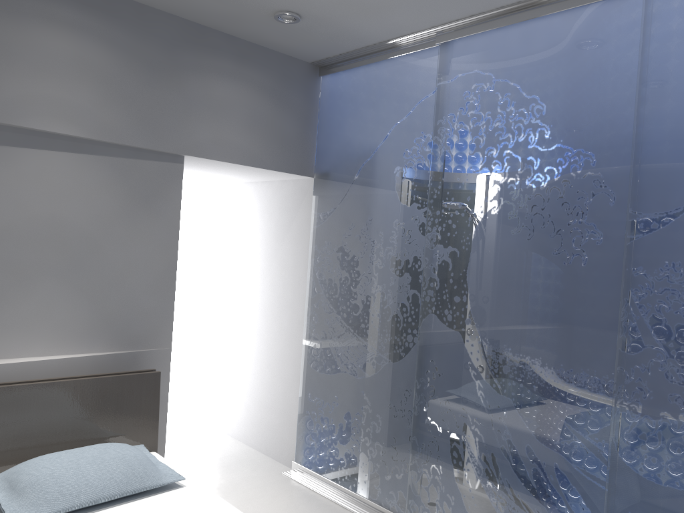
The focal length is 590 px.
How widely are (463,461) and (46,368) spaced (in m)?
2.10

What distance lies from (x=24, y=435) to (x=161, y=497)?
2.35 feet

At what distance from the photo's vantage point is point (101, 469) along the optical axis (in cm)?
247

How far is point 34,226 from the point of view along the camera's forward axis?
2871mm

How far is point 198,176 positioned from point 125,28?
147 centimetres

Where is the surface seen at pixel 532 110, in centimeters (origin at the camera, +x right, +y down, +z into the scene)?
(89, -68, 277)

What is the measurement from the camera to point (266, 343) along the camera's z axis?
4.35 metres

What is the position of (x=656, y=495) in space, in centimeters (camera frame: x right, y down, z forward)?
(121, 92, 228)

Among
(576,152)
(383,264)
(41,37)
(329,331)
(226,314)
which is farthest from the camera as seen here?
(226,314)

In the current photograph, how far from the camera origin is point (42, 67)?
110 inches

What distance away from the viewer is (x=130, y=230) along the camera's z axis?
3.19 m

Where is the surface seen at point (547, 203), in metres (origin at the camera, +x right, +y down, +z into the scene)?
(0.93, -0.24, 2.69)

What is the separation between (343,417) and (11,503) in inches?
74.9

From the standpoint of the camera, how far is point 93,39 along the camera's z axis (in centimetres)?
296

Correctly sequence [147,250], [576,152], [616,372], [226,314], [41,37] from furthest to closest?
1. [226,314]
2. [147,250]
3. [41,37]
4. [576,152]
5. [616,372]

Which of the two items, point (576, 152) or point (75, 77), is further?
point (75, 77)

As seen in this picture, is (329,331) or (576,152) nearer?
(576,152)

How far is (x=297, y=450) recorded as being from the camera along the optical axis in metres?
3.99

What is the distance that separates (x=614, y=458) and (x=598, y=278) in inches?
29.0

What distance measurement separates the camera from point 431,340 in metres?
3.16

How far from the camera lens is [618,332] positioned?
94.9 inches

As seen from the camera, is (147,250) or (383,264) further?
(383,264)

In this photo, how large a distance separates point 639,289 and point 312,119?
237 centimetres
